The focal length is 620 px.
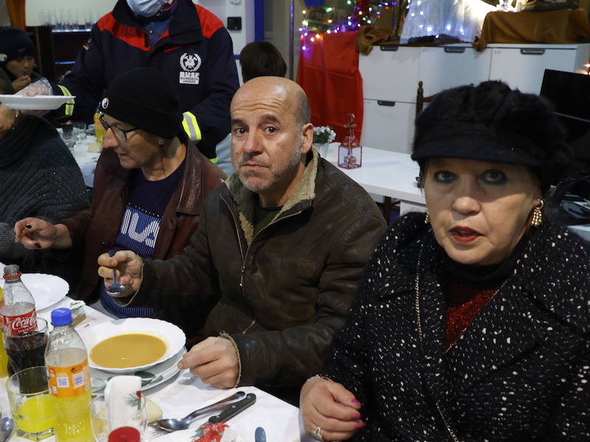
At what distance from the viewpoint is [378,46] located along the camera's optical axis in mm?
6366

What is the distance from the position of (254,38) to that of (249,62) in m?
3.32

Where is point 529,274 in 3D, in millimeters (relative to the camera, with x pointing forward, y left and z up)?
(1263, -460, -106)

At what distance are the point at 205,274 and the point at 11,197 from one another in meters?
1.17

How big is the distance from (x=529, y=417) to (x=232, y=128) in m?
1.27

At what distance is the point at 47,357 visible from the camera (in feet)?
4.09

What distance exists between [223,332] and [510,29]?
4553 millimetres

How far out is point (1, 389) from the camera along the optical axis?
1.47m

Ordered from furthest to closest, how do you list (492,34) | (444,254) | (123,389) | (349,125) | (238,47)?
(238,47) > (492,34) > (349,125) > (444,254) > (123,389)

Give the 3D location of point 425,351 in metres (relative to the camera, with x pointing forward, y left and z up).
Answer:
(1.33, -0.27, -0.28)

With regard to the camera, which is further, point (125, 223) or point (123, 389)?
point (125, 223)

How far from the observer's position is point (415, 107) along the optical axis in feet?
19.9

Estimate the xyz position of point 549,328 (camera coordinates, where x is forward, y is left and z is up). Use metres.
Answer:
(1.21, -0.48, -0.21)

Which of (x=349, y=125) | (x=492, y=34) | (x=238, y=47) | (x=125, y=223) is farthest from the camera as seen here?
(x=238, y=47)

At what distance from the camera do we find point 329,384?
1.40 metres

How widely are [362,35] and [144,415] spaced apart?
5743 mm

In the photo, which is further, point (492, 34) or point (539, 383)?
point (492, 34)

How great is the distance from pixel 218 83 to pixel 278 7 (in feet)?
14.9

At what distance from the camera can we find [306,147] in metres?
2.08

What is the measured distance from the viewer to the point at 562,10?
532 centimetres

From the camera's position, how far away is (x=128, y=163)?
2.50 meters

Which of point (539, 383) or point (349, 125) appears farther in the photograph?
point (349, 125)

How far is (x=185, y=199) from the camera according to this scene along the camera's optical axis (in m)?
2.46
